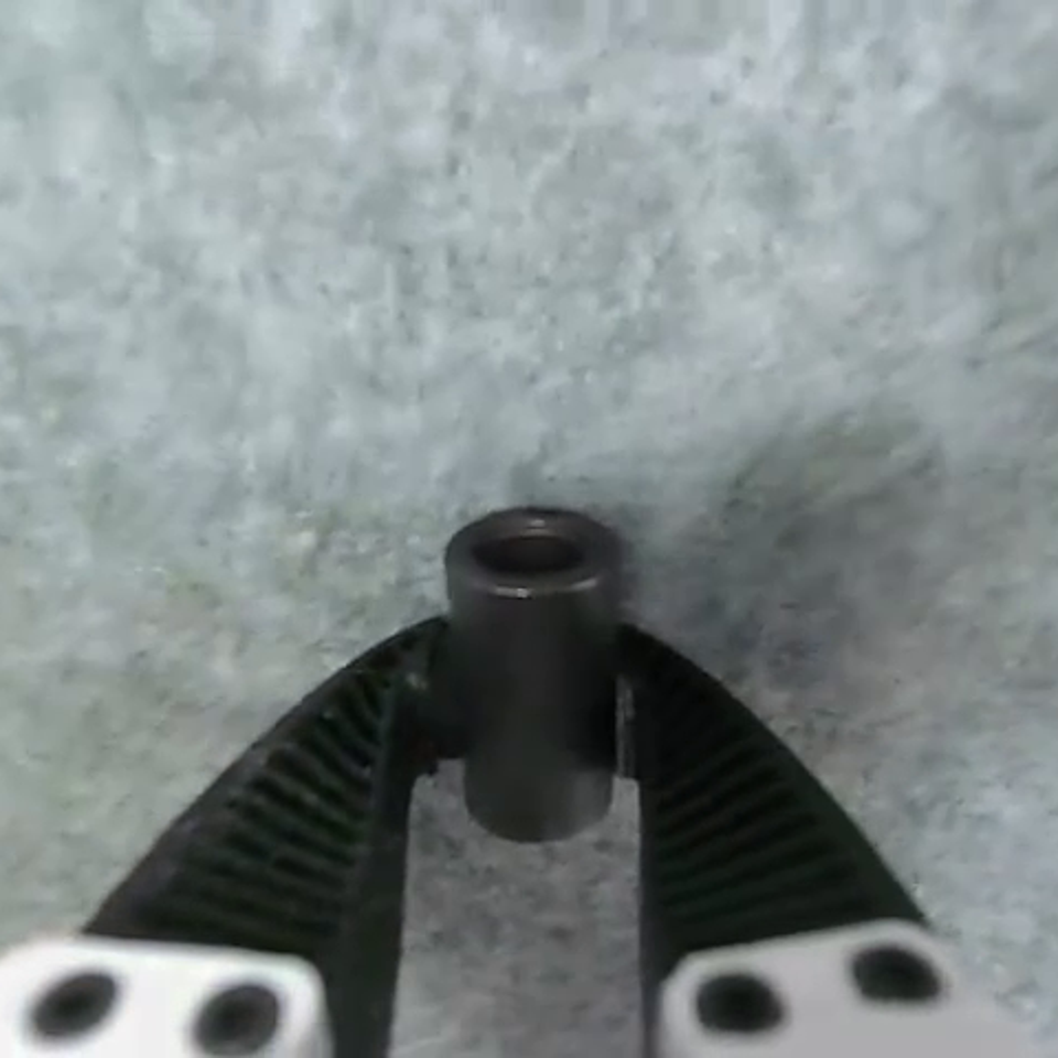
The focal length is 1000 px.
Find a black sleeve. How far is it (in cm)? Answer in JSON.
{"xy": [532, 730], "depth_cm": 11.2}
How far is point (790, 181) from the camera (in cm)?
9.9
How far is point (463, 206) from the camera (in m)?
0.100
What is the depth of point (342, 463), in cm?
11.3
